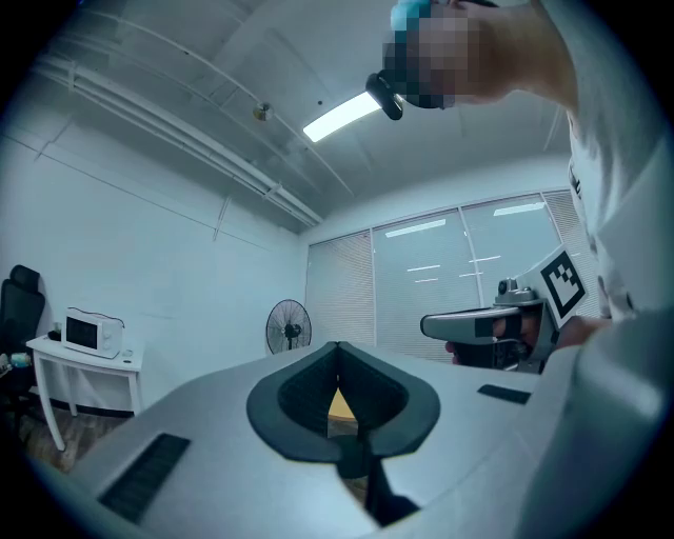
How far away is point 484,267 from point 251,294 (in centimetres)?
286.1

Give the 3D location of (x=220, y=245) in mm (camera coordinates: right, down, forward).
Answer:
(-1497, -274, 1748)

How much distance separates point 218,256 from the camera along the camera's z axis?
1.71m

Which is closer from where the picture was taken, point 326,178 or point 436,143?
point 436,143

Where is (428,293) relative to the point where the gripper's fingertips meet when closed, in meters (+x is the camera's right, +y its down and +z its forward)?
(0.974, 0.231, 1.485)

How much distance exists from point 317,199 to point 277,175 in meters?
0.89

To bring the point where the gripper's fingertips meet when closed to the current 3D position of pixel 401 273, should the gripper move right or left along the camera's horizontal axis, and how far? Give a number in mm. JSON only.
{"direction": "right", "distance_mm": 743}

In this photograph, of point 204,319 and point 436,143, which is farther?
point 436,143

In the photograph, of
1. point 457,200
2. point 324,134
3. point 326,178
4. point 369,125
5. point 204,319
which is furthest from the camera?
point 326,178

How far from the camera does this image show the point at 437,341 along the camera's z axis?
1.41 metres

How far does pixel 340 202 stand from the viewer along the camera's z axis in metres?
2.66

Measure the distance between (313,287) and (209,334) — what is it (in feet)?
5.11

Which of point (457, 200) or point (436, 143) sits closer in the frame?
point (457, 200)

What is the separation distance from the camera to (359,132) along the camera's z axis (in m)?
2.05

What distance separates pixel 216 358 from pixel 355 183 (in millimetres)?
3297

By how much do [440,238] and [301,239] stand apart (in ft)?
7.47

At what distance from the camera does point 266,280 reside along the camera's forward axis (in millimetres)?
2279

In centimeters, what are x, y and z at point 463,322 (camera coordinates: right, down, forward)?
(12.5, 5.5, 13.0)

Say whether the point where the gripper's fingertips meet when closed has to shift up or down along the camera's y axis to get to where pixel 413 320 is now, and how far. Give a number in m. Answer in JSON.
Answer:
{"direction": "down", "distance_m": 0.532}

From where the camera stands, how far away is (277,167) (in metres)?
2.47

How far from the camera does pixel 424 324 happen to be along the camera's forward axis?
165 mm

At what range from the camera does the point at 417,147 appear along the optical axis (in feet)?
6.99

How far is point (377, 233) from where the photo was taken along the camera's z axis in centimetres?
212.1

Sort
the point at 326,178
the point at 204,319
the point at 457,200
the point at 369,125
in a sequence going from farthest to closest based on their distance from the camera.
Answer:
1. the point at 326,178
2. the point at 369,125
3. the point at 457,200
4. the point at 204,319

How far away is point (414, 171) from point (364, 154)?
79.6 centimetres

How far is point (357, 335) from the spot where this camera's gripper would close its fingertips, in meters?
1.96

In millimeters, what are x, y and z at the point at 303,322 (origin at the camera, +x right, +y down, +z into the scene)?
(-449, 723, 1982)
